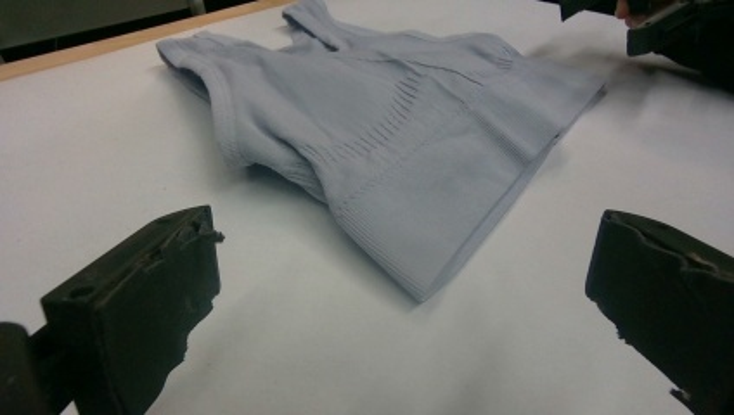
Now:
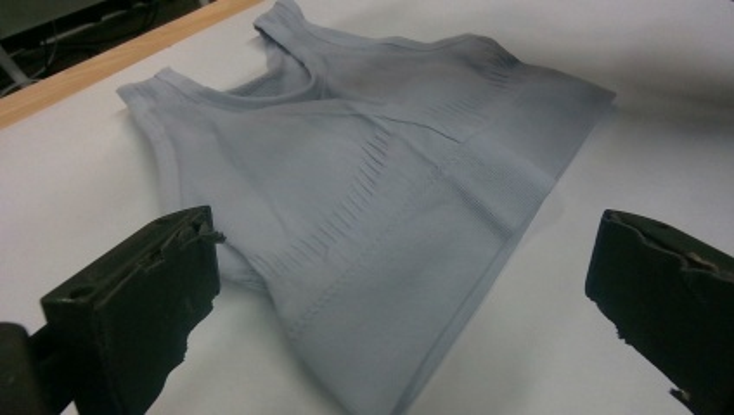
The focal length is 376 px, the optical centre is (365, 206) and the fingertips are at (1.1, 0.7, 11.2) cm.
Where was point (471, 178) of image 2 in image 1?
[494, 114]
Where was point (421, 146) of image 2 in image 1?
[449, 85]
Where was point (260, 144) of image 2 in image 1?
[304, 73]
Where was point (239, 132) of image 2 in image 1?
[285, 64]
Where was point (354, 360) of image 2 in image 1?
[397, 239]
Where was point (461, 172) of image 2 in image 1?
[485, 108]
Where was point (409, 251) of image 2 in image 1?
[441, 163]
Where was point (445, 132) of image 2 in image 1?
[469, 78]
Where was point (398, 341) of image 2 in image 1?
[435, 231]
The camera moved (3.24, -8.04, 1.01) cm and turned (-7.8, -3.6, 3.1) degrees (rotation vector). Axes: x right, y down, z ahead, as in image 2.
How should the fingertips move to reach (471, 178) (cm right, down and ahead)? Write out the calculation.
Same point in image 1: (494, 114)
Lens distortion: small
Corrected for the turn = (494, 114) rotated by (7.8, 3.6, -3.1) degrees = (521, 46)
Shift in y = 46 - 178 = -132 px
Pixels from centre = 46 - 206 = -160 px
Depth = (focal length * move down - pixels from centre * move ahead) / shift = (376 * (-8.04) - (-160) * 1.01) / (-132) = (-3023.04 - (-161.6)) / (-132) = -2861.44 / (-132) = 21.7 cm
Right of the camera = (x - centre x) * depth / focal length = (471 - 365) * 21.7 / 376 = 6.1 cm
Down from the camera = (y - centre y) * depth / focal length = (178 - 206) * 21.7 / 376 = -1.6 cm
Offset = (right, down, depth) - fingertips = (6.1, -1.6, 21.7) - (1.1, 0.7, 11.2) = (5.0, -2.3, 10.5) cm
Between the fingers? no
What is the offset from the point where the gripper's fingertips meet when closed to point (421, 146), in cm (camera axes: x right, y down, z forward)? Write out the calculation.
Same point in image 1: (449, 85)
Lens distortion: small
Corrected for the turn = (449, 85) rotated by (7.8, 3.6, -3.1) degrees = (471, 17)
Shift in y = 17 - 146 = -129 px
Pixels from centre = 17 - 206 = -189 px
Depth = (focal length * move down - pixels from centre * move ahead) / shift = (376 * (-8.04) - (-189) * 1.01) / (-129) = (-3023.04 - (-190.89)) / (-129) = -2832.15 / (-129) = 22.0 cm
Right of the camera = (x - centre x) * depth / focal length = (421 - 365) * 22.0 / 376 = 3.3 cm
Down from the camera = (y - centre y) * depth / focal length = (146 - 206) * 22.0 / 376 = -3.5 cm
Offset = (right, down, depth) - fingertips = (3.3, -3.5, 22.0) - (1.1, 0.7, 11.2) = (2.2, -4.2, 10.8) cm
Between the fingers? no
